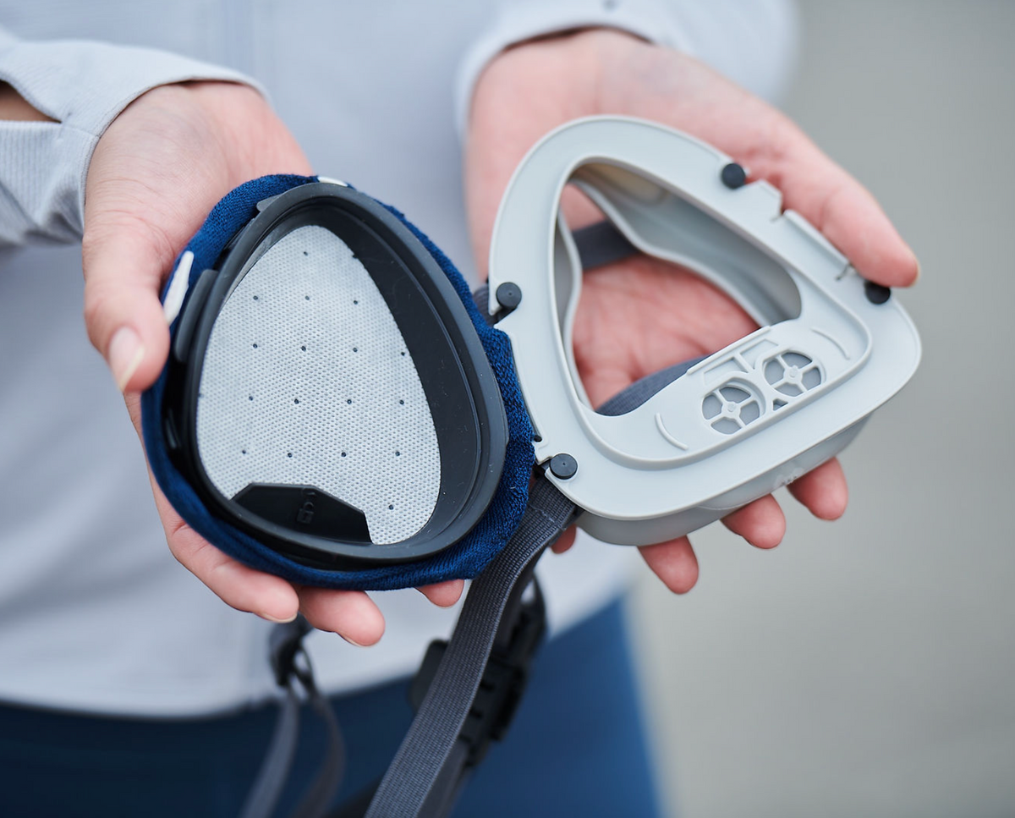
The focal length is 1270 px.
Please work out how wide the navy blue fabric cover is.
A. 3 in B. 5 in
B
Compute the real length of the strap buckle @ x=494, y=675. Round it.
2 in
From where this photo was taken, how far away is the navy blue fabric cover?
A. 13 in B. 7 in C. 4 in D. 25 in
A
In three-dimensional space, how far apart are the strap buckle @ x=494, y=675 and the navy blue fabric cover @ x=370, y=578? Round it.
3 in
